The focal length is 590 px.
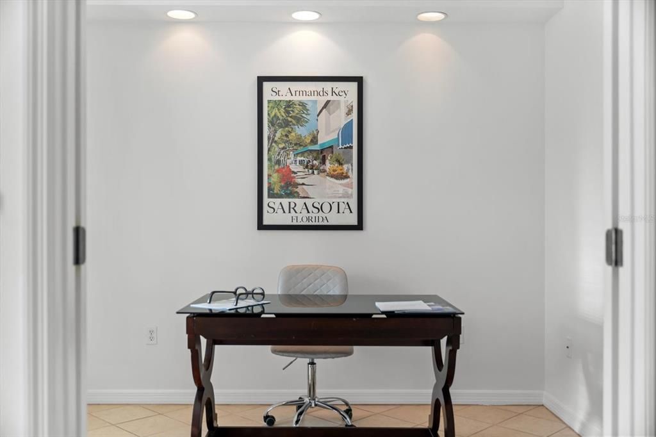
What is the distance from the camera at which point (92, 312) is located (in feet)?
12.6

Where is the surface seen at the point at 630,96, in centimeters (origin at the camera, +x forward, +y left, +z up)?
(135, -69, 28)

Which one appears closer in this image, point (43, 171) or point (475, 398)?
point (43, 171)

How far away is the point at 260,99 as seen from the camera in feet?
12.6

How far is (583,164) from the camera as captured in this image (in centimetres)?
327

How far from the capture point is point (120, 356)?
383 cm

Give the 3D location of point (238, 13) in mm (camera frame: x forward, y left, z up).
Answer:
(3670, 556, 1273)

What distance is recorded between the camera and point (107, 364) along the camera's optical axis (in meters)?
3.83

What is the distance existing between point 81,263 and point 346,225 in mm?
2595

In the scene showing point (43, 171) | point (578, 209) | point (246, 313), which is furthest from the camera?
point (578, 209)

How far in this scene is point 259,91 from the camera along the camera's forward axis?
384 cm

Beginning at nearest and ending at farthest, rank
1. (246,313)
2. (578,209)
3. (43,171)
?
1. (43,171)
2. (246,313)
3. (578,209)

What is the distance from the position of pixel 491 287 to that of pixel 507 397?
72cm

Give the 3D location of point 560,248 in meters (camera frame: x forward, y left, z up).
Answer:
(3.61, -1.42, -0.19)

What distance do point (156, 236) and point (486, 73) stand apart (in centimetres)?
240

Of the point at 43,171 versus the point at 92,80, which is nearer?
the point at 43,171

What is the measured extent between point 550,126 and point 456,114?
594 mm

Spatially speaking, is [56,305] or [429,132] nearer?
[56,305]

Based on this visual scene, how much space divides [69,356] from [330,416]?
8.19 ft

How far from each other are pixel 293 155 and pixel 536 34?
1773 mm

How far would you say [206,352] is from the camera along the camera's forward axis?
313cm

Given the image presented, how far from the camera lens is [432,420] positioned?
3.15m

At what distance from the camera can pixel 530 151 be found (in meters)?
3.85
